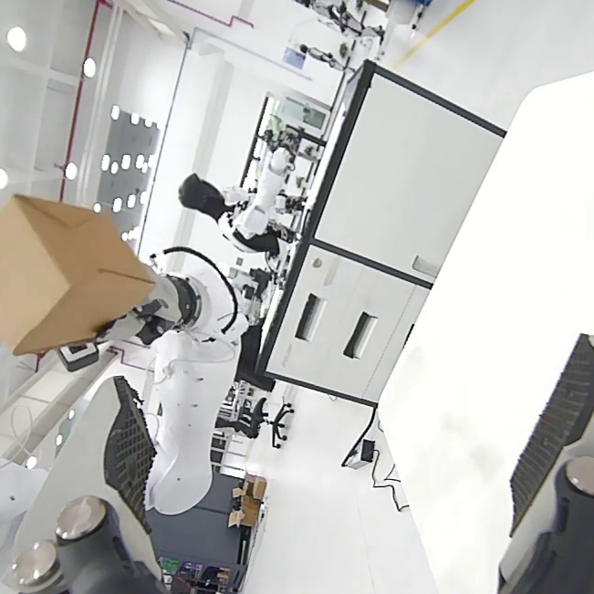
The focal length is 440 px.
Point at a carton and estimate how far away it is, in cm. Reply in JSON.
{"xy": [55, 270], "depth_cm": 28.4}
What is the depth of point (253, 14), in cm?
503.3
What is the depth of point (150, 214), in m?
5.695
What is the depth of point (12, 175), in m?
4.239
